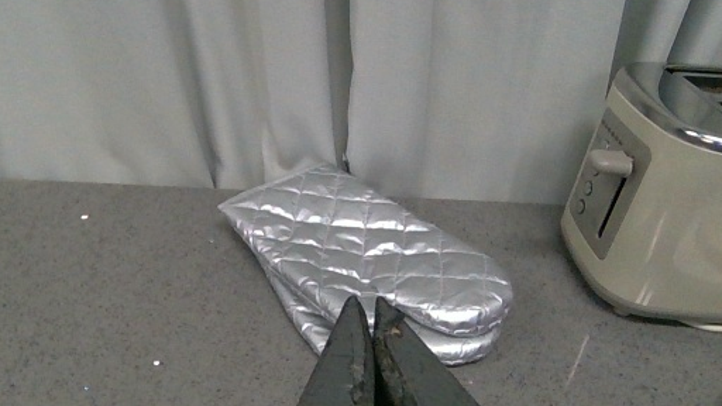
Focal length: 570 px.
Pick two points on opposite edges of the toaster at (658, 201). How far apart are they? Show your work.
Physical size: about 22.0 cm
Edge pixels: (658, 64), (658, 317)
Apparent size = 317 - 64 = 253 px
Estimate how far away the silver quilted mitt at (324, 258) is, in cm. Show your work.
Physical size: about 27.5 cm
Edge pixels: (227, 201), (486, 353)
Apparent size = sqrt((486 - 227)^2 + (353 - 201)^2) = 300 px
Distance = focal length * physical size / apparent size = 570 * 27.5 / 300 = 52.2 cm
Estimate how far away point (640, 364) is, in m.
0.450
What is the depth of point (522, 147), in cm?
59.9
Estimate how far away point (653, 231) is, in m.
0.438
